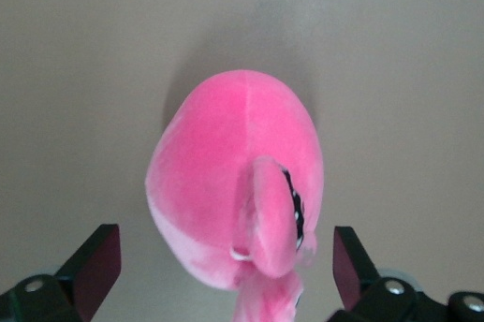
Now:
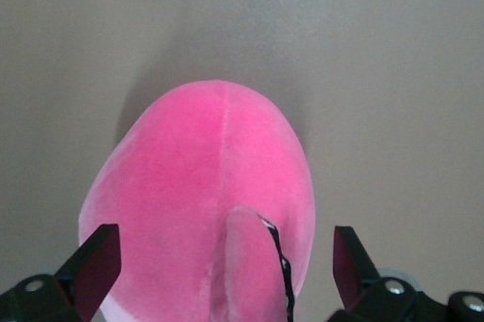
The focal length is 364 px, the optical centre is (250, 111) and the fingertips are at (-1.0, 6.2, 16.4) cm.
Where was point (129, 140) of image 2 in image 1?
[178, 120]
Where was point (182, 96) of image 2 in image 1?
[213, 84]
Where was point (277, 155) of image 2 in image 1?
[290, 124]
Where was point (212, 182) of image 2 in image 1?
[241, 145]
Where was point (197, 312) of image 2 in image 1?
[238, 233]
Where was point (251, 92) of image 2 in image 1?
[267, 76]
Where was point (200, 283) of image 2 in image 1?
[239, 213]
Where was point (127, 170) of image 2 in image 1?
[179, 142]
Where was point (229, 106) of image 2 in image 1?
[250, 89]
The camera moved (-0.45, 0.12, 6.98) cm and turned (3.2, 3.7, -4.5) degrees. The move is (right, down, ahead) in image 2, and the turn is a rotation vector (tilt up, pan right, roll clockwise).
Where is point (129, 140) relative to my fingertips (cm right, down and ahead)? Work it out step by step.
In image 1: (178, 120)
Lens distortion: small
With the camera's turn undone = (178, 120) rotated by (-3.2, -3.7, 4.5) degrees = (152, 134)
Shift in x = 152 − 129 = 23 px
Pixels from centre = 152 − 250 = -98 px
Depth = (focal length × move right − pixels from centre × move ahead) ÷ shift = (364 × (-0.45) − (-98) × 6.98) ÷ 23 = (-163.8 − (-684.04)) ÷ 23 = 520.24 ÷ 23 = 22.6 cm
Right of the camera = (x − centre x) × depth ÷ focal length = (129 − 250) × 22.6 ÷ 364 = -7.5 cm
Down from the camera = (y − centre y) × depth ÷ focal length = (140 − 111) × 22.6 ÷ 364 = 1.8 cm
Offset = (right, down, depth) − fingertips = (-7.5, 1.8, 22.6) − (-1.0, 6.2, 16.4) = (-6.5, -4.4, 6.2) cm
Would closing now pinch that exact spot? no
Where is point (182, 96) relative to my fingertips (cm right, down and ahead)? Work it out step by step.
In image 1: (213, 84)
Lens distortion: small
With the camera's turn undone = (213, 84) rotated by (-3.2, -3.7, 4.5) degrees = (191, 100)
Shift in x = 191 − 182 = 9 px, too small to triangulate
Estimated depth ≈ 22.3 cm
Right of the camera = (x − centre x) × depth ÷ focal length = (182 − 250) × 22.3 ÷ 364 = -4.2 cm
Down from the camera = (y − centre y) × depth ÷ focal length = (96 − 111) × 22.3 ÷ 364 = -0.9 cm
Offset = (right, down, depth) − fingertips = (-4.2, -0.9, 22.3) − (-1.0, 6.2, 16.4) = (-3.2, -7.1, 5.9) cm
Would closing now pinch that exact spot? no
